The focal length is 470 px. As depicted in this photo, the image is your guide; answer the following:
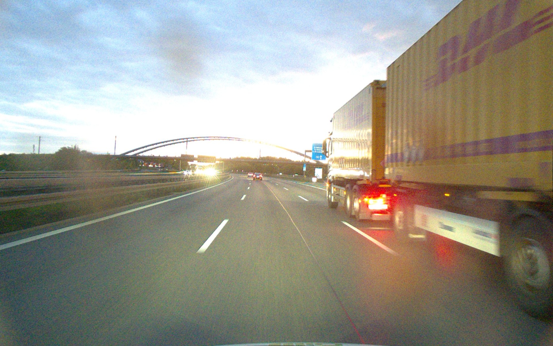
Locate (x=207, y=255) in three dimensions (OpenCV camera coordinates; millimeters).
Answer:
(-1356, 1512, 8621)

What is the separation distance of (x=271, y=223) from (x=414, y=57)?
6.85 meters

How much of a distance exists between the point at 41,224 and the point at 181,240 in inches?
182

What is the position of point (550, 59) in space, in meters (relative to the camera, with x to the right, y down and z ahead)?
(2.76, -1.08, 4.76)

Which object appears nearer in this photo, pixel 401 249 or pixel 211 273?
pixel 211 273

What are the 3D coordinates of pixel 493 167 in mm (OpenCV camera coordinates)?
(2723, -36, 5967)

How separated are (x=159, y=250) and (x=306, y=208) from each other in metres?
11.6

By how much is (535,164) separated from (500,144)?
81cm

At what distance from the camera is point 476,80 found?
256 inches

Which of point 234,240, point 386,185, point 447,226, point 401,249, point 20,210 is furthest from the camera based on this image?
point 20,210

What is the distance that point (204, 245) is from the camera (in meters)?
9.69

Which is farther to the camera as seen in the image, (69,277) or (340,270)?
(340,270)

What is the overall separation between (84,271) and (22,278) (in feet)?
2.71

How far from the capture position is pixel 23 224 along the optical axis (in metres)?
12.0

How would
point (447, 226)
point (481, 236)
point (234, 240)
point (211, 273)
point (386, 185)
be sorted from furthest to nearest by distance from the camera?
point (386, 185) → point (234, 240) → point (447, 226) → point (211, 273) → point (481, 236)

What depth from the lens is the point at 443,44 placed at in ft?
25.2

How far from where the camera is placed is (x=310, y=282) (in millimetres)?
6527

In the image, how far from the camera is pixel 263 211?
18643mm

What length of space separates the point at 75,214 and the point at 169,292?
412 inches

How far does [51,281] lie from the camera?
21.0ft

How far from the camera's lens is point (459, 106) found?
7003 mm

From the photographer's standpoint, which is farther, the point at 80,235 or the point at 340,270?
the point at 80,235

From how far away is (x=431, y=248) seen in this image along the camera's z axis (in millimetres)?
8587
